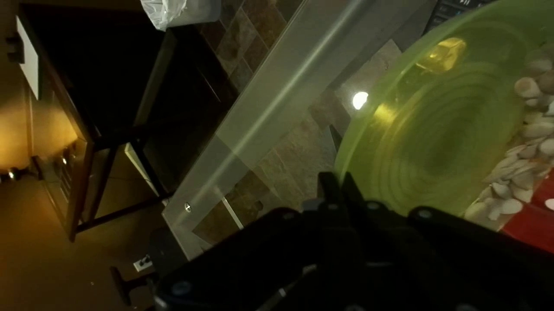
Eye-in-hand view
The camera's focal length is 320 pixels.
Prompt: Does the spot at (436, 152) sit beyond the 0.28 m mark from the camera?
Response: No

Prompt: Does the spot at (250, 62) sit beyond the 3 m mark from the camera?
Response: No

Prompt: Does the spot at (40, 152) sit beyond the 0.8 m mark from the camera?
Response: Yes

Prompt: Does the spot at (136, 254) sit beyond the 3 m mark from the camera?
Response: No

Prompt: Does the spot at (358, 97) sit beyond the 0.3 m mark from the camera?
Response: Yes

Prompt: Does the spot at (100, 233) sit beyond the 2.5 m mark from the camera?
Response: No

